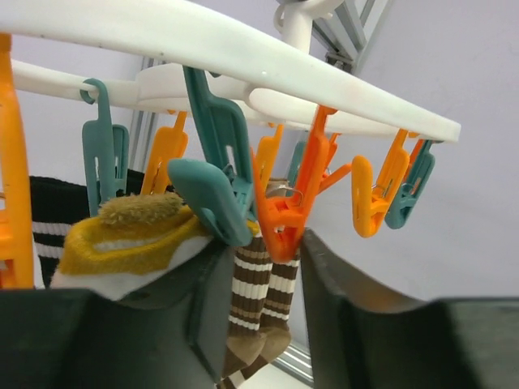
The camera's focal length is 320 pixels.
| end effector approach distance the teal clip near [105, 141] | 4.0cm |
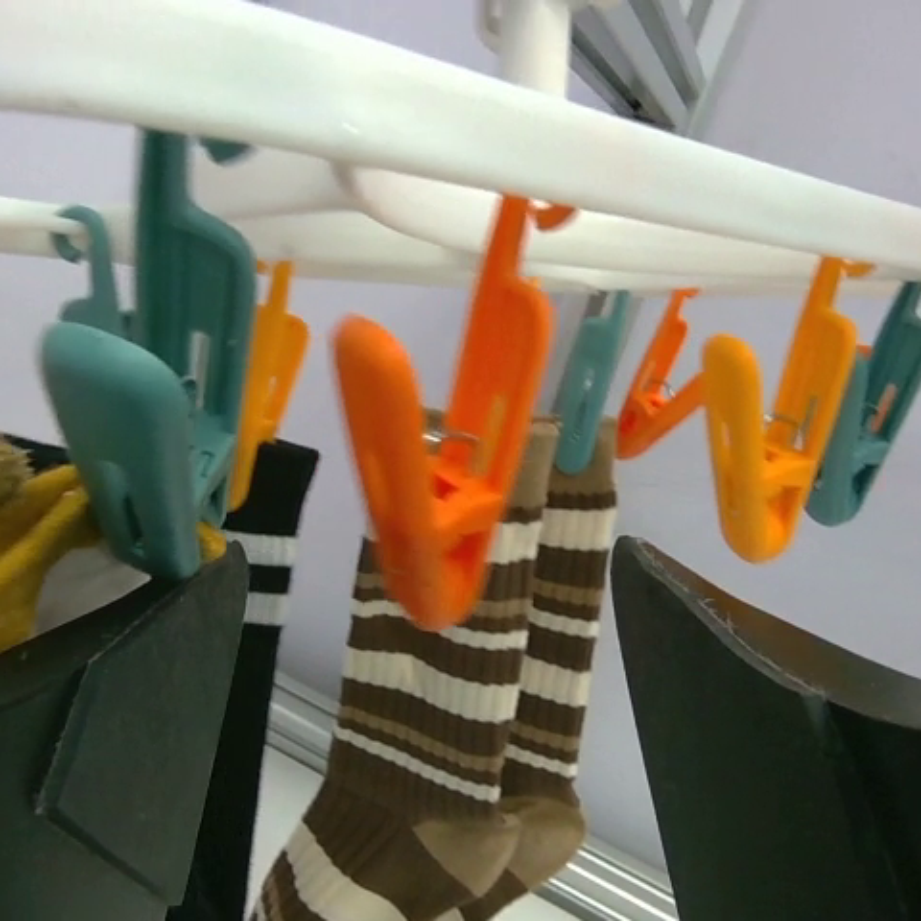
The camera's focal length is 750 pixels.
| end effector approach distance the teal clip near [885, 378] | 6.5cm |
